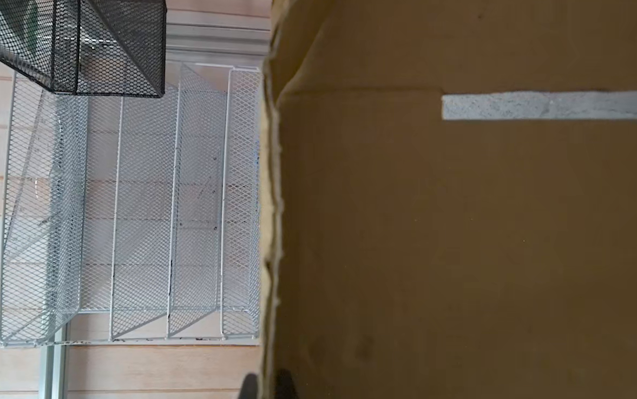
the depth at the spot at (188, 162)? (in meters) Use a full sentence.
The distance between the lens and the spot at (188, 162) is 0.536 meters.

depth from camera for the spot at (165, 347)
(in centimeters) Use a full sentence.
The spot at (165, 347) has a depth from the camera of 55.5 centimeters.

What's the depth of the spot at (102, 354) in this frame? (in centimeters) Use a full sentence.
The spot at (102, 354) sits 53.0 centimeters from the camera.

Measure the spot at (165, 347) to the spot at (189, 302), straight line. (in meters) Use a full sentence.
In the real scene, the spot at (165, 347) and the spot at (189, 302) are separated by 0.087 meters, point to point.

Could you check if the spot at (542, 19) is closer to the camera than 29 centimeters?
yes

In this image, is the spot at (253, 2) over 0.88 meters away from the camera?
no

